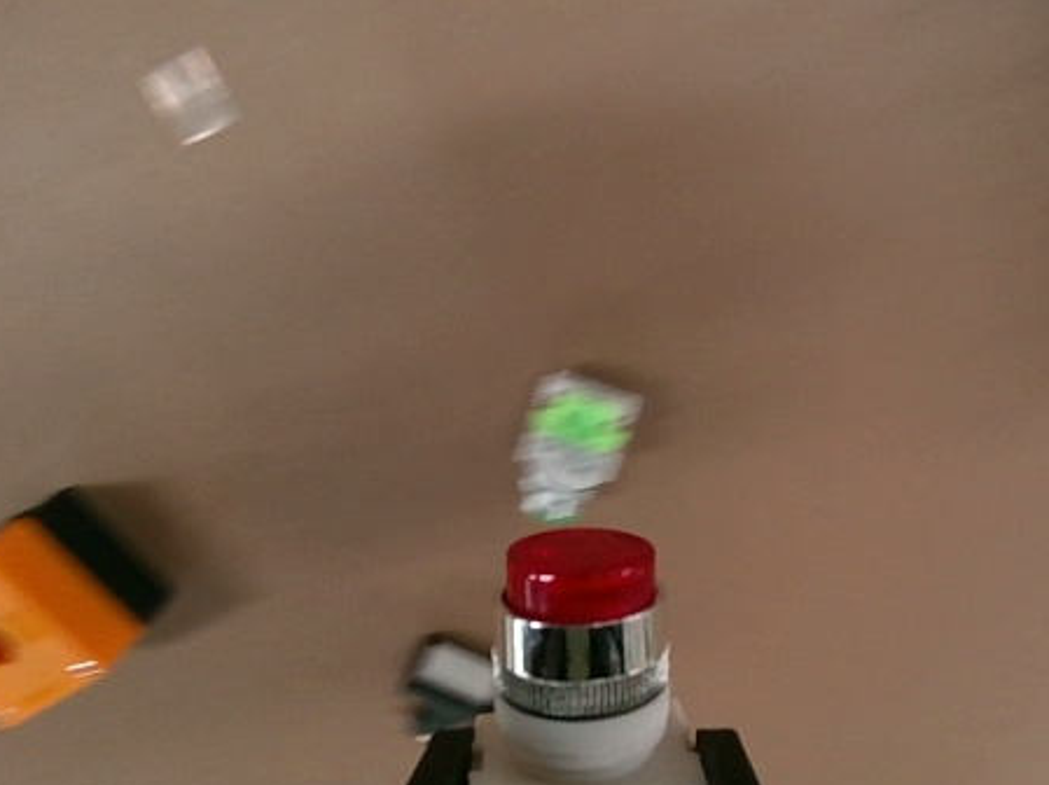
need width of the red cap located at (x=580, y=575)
I'd estimate 22 mm.

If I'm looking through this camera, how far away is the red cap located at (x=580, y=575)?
Roughly 135 mm.

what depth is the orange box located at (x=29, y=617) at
402 mm.

